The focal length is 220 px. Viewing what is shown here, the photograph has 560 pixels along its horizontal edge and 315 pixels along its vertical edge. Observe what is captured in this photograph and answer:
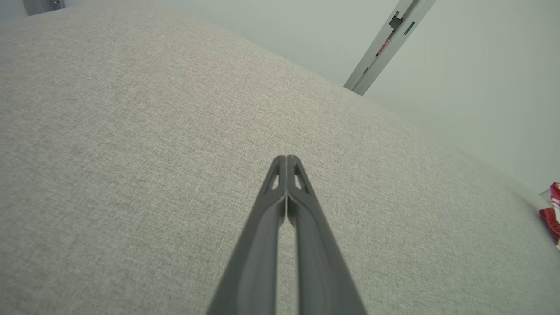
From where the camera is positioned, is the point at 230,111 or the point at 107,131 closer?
the point at 107,131

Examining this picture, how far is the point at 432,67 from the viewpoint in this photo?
0.61 m

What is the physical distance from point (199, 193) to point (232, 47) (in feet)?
0.84

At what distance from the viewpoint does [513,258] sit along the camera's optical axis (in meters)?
0.24

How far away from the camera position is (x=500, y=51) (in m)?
0.55

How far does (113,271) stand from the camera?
0.11 meters

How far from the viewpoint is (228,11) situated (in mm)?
587

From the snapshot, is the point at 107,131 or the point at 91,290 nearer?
the point at 91,290

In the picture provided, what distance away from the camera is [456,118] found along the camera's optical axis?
2.278ft

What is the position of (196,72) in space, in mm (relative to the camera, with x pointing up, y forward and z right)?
(89, 245, -98)

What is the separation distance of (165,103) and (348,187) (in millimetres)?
193

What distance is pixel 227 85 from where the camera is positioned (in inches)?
9.82

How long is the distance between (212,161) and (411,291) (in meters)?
0.20

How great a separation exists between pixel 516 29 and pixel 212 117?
77.7cm

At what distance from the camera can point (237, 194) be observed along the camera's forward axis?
0.545 feet

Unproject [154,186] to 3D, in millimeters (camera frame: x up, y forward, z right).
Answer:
(-26, 146, -89)

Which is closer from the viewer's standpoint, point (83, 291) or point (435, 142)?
point (83, 291)
